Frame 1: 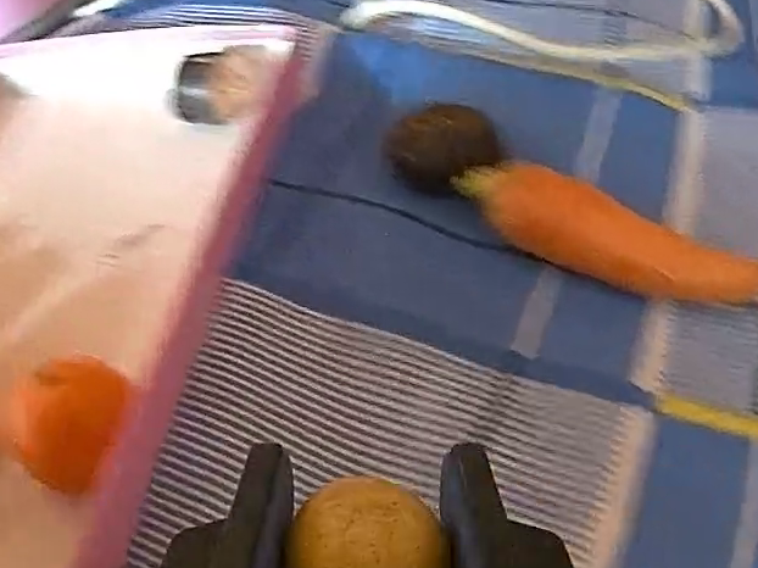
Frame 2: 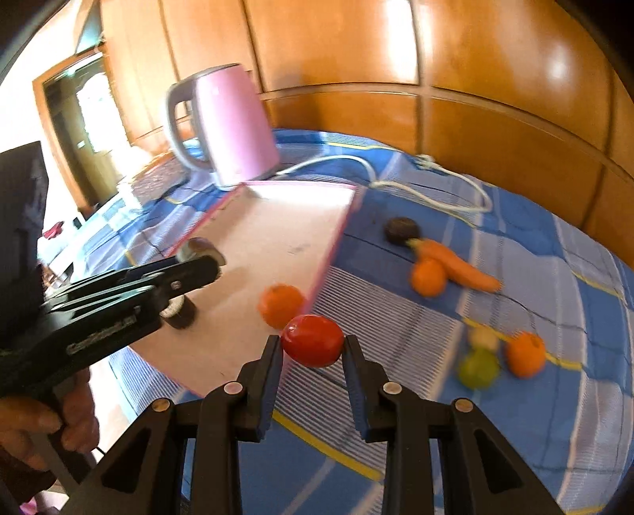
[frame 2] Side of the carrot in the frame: right.
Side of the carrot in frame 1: right.
